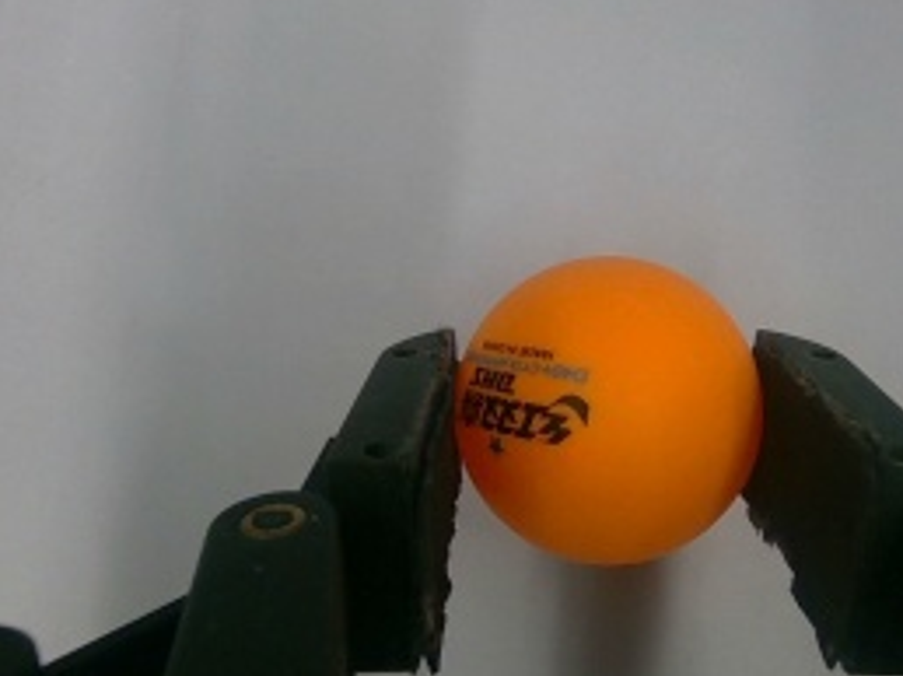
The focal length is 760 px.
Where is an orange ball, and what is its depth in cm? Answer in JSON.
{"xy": [607, 408], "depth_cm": 7.4}
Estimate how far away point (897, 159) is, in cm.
14.4
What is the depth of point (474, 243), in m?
0.149
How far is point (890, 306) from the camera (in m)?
0.141
